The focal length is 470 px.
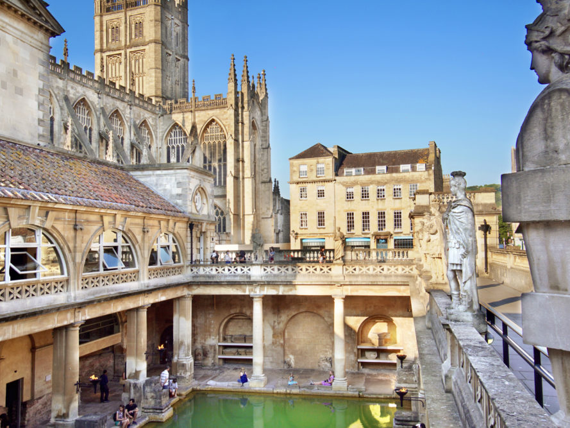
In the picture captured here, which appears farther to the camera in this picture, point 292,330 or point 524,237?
point 292,330

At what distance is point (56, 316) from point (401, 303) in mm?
16513

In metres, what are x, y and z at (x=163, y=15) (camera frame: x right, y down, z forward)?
(-14.03, -22.84, 55.05)

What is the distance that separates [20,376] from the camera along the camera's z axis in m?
17.8

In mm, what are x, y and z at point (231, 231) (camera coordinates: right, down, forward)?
(-5151, 1723, 45622)

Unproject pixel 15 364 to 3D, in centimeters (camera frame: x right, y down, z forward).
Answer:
(-981, 546, 1752)

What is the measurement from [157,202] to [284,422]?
11124 mm

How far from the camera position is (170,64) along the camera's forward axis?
56882 mm

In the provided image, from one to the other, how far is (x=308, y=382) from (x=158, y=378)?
7478 mm

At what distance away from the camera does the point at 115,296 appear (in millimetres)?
17452

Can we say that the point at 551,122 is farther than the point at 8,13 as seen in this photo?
No

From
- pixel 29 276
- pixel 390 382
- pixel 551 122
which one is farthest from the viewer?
pixel 390 382

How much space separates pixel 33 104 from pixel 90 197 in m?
4.69

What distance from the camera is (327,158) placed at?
46780 mm

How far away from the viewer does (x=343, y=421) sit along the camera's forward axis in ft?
63.6

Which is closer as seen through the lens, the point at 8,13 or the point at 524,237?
the point at 524,237

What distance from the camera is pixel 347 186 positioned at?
1826 inches

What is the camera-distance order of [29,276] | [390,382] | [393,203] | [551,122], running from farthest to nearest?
[393,203], [390,382], [29,276], [551,122]

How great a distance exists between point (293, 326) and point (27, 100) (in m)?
16.8

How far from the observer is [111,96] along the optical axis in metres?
42.1

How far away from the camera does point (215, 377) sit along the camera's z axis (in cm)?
2454

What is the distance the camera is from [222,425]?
19.3 m

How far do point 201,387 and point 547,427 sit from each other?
22.4 meters
